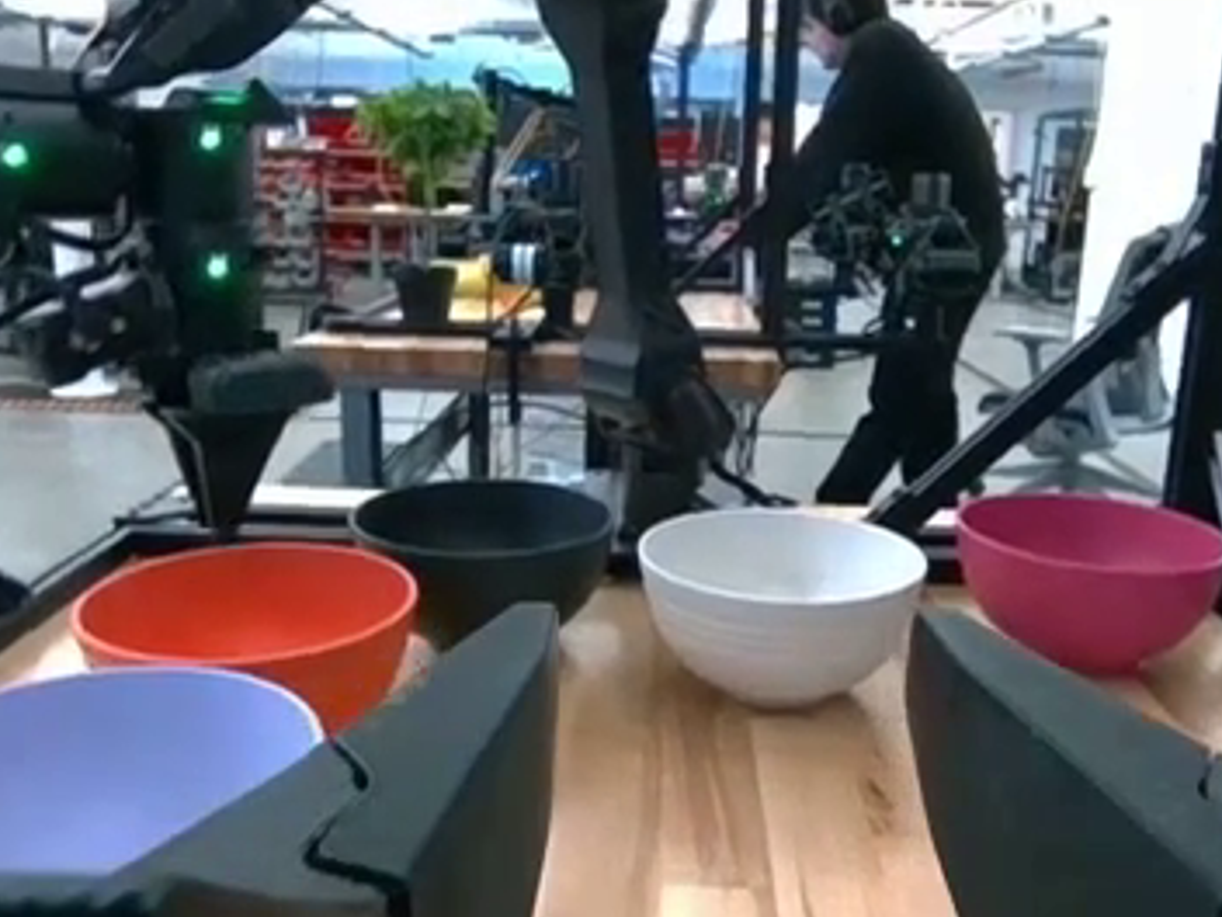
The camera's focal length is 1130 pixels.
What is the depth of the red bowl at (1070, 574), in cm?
59.6
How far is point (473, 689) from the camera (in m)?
0.085
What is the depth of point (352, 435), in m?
1.999
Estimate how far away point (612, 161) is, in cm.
69.0
